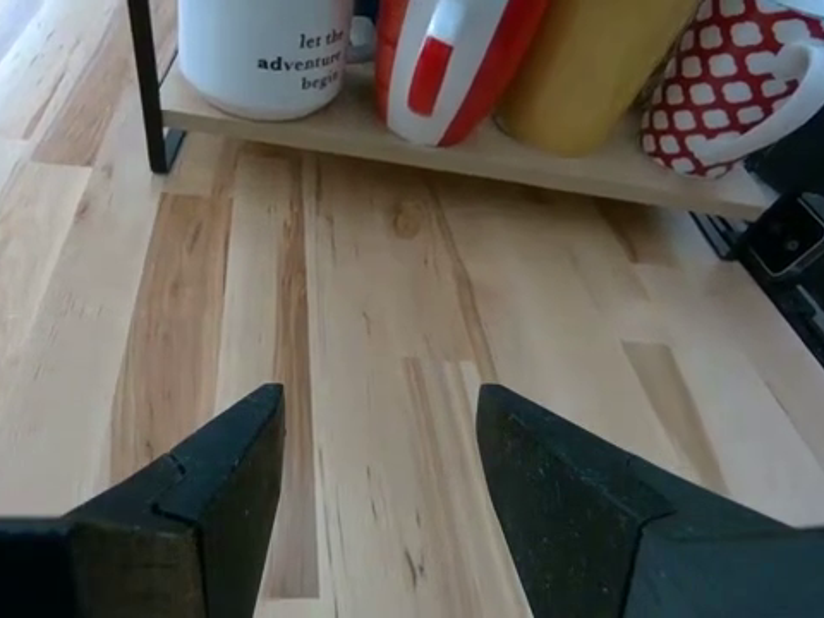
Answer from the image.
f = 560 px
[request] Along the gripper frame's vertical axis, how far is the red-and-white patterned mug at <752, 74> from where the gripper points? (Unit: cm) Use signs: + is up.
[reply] 7.6
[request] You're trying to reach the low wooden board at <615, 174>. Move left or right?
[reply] right
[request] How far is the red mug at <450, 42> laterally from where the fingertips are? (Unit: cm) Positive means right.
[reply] 4.4
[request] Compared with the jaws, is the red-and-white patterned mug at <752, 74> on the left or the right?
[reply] right
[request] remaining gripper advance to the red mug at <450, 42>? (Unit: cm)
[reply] 20.4
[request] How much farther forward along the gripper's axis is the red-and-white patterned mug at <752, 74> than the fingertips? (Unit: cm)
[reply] 24.2
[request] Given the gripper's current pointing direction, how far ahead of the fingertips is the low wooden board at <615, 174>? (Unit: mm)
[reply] 274
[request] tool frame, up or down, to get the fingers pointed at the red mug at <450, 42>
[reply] up
